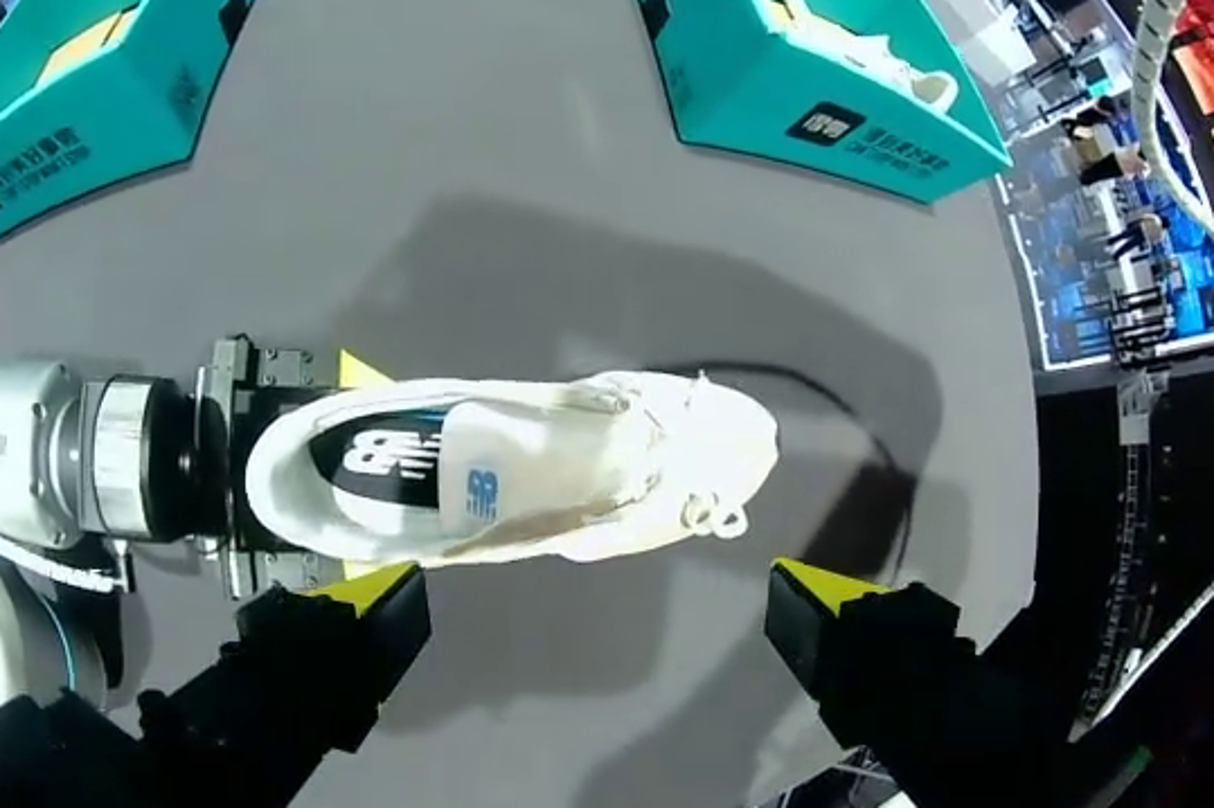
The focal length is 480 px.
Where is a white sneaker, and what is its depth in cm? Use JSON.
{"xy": [616, 464], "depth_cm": 21.9}
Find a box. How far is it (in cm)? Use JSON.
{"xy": [751, 93], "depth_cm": 28.1}
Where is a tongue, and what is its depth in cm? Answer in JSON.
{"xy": [510, 460], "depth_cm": 19.9}
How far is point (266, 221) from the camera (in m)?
0.25
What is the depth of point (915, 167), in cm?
36.7
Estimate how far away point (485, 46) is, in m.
0.31
